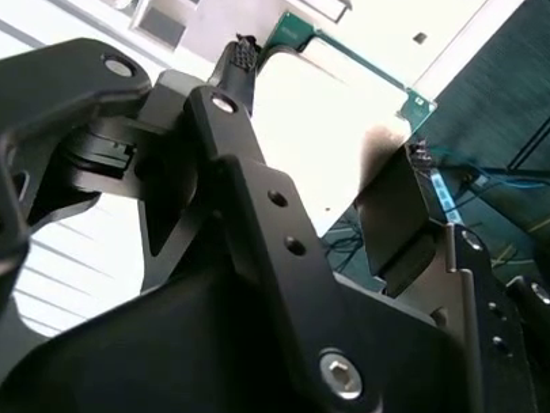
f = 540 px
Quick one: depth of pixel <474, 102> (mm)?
1262
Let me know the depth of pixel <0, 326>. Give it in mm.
68
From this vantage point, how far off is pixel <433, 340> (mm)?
97
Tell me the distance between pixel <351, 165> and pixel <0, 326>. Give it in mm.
110
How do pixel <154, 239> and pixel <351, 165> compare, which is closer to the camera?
pixel <154, 239>
